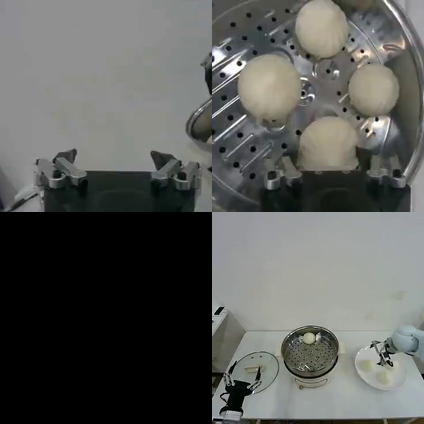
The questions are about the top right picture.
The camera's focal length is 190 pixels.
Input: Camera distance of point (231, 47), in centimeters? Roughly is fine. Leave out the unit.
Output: 18
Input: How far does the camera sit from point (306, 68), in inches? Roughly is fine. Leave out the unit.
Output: 8
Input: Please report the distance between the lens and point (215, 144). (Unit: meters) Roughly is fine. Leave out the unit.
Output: 0.17
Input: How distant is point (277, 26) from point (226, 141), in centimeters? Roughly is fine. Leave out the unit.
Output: 12
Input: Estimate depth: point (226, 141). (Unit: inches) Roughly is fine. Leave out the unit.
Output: 7
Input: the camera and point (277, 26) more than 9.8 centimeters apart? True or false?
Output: true
